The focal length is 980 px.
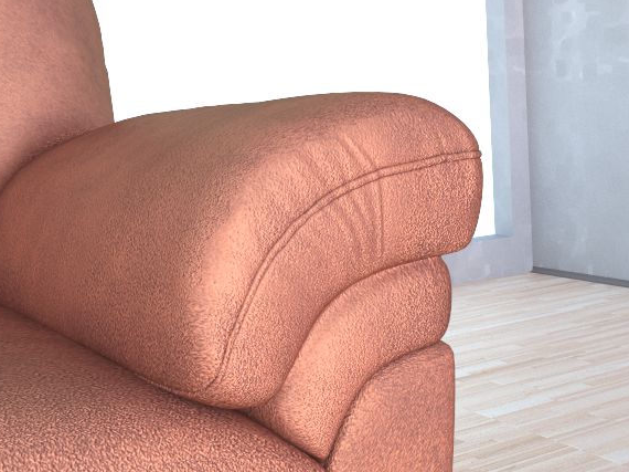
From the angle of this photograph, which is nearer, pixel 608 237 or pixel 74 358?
pixel 74 358

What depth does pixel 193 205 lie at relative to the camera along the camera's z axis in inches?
28.4

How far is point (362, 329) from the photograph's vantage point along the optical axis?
75 centimetres

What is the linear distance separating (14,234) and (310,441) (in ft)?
1.61

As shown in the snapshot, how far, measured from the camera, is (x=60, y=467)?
2.10 feet

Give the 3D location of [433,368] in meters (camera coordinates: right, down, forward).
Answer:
(0.10, 0.11, 0.79)

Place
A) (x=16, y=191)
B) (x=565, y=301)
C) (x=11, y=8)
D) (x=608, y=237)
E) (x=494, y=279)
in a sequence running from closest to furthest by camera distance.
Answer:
1. (x=16, y=191)
2. (x=11, y=8)
3. (x=565, y=301)
4. (x=608, y=237)
5. (x=494, y=279)

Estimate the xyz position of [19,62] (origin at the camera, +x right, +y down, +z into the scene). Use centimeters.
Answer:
(-37, -22, 123)

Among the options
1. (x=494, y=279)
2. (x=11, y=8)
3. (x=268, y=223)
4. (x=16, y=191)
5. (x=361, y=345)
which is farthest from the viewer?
(x=494, y=279)

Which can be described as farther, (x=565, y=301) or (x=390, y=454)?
(x=565, y=301)

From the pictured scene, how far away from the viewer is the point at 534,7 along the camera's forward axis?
3373 millimetres

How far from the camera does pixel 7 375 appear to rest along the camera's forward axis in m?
0.75

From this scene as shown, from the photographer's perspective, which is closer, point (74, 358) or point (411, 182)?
point (411, 182)

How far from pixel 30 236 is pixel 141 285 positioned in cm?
32

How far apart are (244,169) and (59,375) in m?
0.21

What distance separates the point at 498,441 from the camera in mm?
1794

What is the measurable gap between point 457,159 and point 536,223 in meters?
2.80

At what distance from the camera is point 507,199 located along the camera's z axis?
349 centimetres

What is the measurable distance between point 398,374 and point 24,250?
45 cm

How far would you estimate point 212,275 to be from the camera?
26.9 inches

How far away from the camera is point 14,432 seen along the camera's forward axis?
0.65 metres

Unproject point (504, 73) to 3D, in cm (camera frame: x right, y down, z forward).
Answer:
(67, -57, 342)

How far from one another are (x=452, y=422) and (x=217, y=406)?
0.21 meters
